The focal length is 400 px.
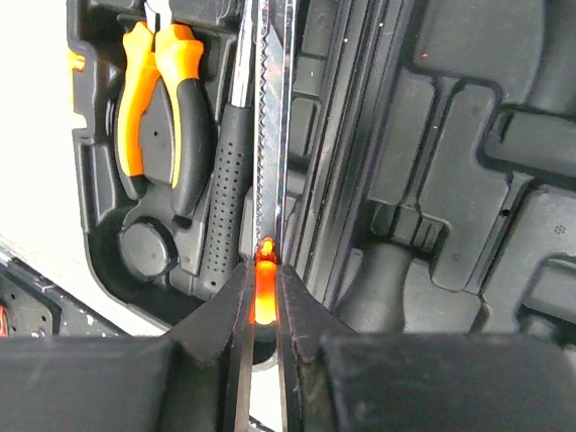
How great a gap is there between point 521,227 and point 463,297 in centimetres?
3.9

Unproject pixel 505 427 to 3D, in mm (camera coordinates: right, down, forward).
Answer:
(16, 16, 30)

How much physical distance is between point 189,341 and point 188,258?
15.6 cm

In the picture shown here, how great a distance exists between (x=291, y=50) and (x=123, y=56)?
5.08 inches

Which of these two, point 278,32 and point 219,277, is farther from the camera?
point 219,277

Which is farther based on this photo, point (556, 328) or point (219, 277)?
point (219, 277)

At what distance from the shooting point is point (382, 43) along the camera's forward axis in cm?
14.1

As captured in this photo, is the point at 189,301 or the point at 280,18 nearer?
the point at 280,18

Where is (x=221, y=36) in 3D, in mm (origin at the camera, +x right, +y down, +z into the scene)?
(-31, -83, 185)

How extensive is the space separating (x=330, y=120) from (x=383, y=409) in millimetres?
138

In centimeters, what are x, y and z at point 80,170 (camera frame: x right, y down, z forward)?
(-11.9, -2.6, 22.1)

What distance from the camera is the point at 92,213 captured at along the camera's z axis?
23.3 cm

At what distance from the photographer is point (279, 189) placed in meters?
0.13

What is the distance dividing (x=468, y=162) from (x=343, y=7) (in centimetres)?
7.2

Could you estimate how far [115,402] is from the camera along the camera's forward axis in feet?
0.10

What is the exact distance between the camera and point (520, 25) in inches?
5.48

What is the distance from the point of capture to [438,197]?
0.16m

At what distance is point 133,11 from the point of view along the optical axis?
186 millimetres

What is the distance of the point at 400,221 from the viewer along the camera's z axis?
18.3 centimetres

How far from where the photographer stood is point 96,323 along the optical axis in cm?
31.6

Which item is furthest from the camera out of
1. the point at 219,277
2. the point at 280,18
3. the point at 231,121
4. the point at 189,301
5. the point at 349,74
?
the point at 189,301

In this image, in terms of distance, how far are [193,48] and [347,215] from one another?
0.10 m

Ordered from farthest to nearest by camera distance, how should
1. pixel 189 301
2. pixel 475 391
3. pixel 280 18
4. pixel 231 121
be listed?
1. pixel 189 301
2. pixel 231 121
3. pixel 280 18
4. pixel 475 391
